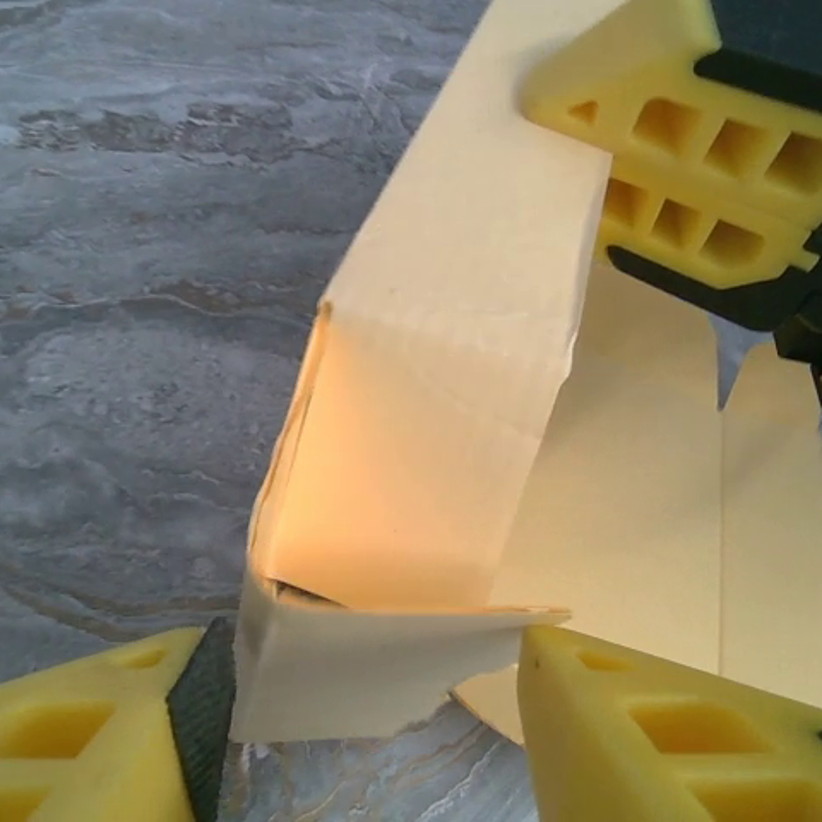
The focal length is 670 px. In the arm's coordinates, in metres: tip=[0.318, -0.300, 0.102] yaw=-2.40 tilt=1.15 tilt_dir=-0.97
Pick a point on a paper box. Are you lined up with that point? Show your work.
Paper box: pixel (461, 495)
Where the gripper would land if lowered straight down: (265, 782)
Gap right in the image ≈ 0.010 m
Gap up in the image ≈ 0.022 m
Image right, in the arm's axes = (cos(yaw), sin(yaw)) = (cos(-2.40), sin(-2.40)) = (-0.737, -0.675)
Image up, in the arm's axes = (-sin(yaw), cos(yaw)) = (0.675, -0.737)
Move = gap right · image right + gap up · image up = 0.010 · (-0.737, -0.675) + 0.022 · (0.675, -0.737) = (0.007, -0.023) m
New position = tip + move = (0.318, -0.300) + (0.007, -0.023) = (0.325, -0.323) m
Distance to move = √(0.007² + (-0.023)²) = 0.024 m
Lined up (within 0.02 m)? 0.024 ≥ 0.02, so no
